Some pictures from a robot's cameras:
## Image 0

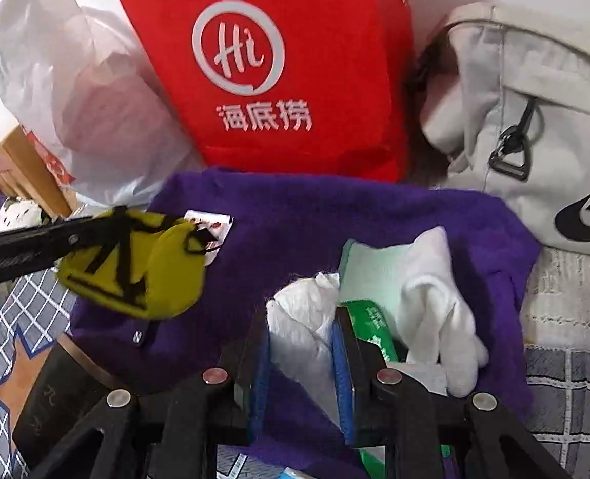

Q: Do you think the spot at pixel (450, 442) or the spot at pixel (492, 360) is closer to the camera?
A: The spot at pixel (450, 442)
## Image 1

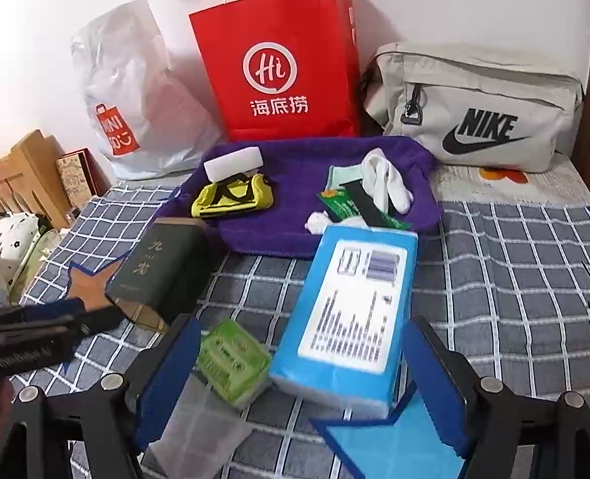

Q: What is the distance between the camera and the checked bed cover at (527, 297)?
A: ~254 mm
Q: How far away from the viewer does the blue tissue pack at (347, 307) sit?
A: ~236 mm
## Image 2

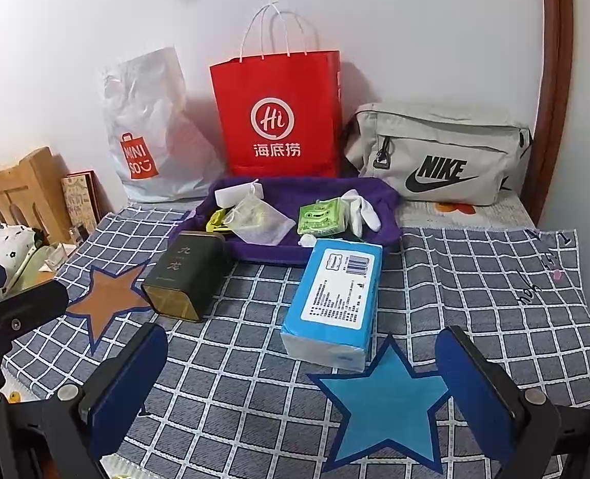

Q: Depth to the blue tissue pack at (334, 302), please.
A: ~334 mm
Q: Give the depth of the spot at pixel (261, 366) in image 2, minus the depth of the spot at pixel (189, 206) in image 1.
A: -91 mm
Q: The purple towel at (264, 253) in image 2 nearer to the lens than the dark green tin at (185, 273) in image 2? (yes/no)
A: No
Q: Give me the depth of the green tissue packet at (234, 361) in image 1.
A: ~252 mm
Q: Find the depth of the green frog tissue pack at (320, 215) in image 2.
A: ~500 mm
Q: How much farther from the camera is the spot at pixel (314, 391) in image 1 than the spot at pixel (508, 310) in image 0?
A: 47 mm
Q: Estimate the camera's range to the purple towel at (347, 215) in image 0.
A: ~264 mm
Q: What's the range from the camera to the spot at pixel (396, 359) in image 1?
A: ~204 mm
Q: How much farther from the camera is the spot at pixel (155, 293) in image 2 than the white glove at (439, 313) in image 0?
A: 228 mm
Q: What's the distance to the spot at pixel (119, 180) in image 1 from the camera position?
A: ~583 mm
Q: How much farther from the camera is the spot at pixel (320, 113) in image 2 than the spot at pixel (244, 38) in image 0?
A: 340 mm
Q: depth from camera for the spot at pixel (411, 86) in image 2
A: ~580 mm
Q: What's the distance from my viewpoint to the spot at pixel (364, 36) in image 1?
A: ~451 mm
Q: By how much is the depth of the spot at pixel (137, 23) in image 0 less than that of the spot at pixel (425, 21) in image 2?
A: 273 mm
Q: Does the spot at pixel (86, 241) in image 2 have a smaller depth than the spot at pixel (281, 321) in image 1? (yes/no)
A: No
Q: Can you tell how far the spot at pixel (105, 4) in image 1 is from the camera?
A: ~454 mm
